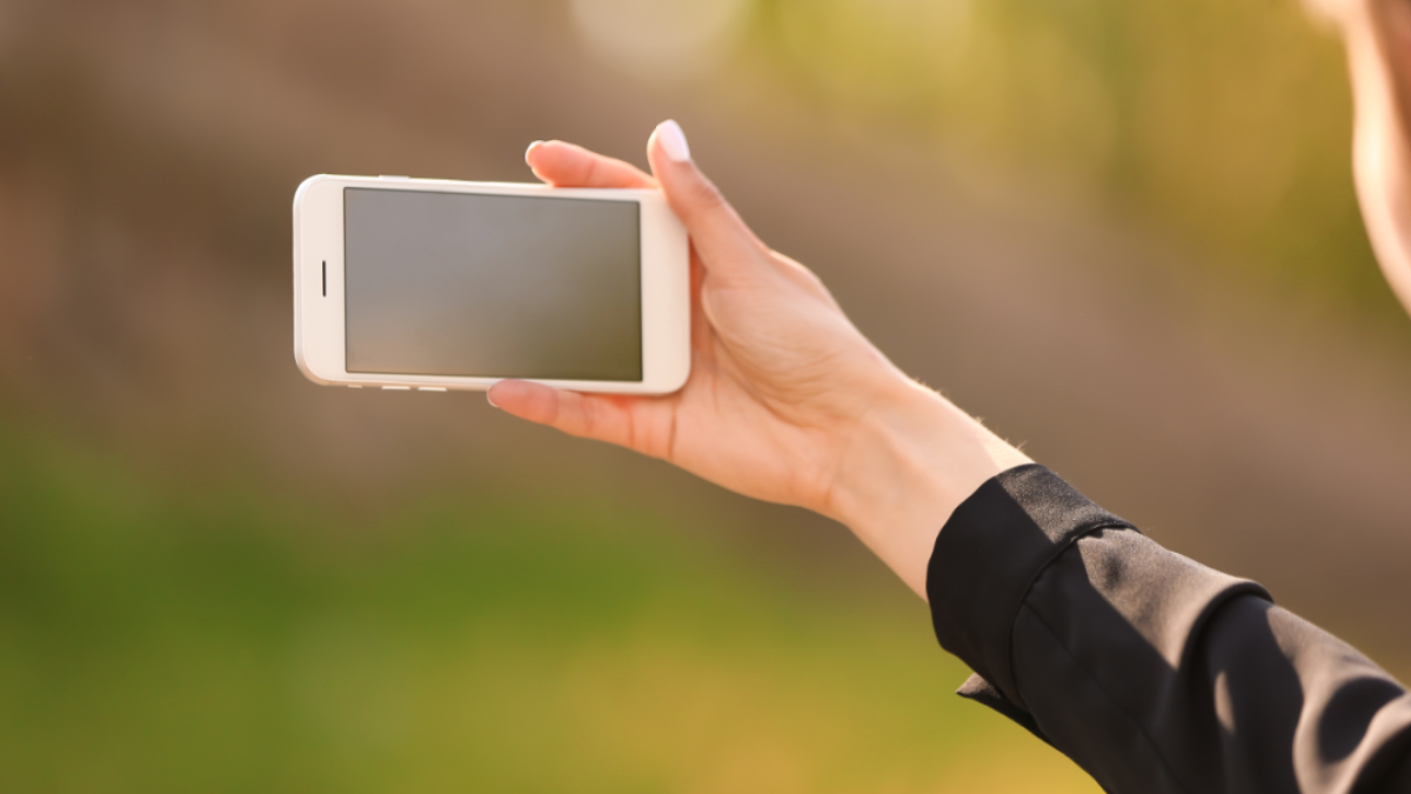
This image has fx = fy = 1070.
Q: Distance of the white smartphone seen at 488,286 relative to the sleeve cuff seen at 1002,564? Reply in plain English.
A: They're about 21.0 cm apart.
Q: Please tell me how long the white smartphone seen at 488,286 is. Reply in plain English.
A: Somewhere around 14.8 cm.
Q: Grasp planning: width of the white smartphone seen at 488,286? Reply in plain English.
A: That'd be about 7.6 cm.
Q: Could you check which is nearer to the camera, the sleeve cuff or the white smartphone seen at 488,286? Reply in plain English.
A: The closer one is the sleeve cuff.
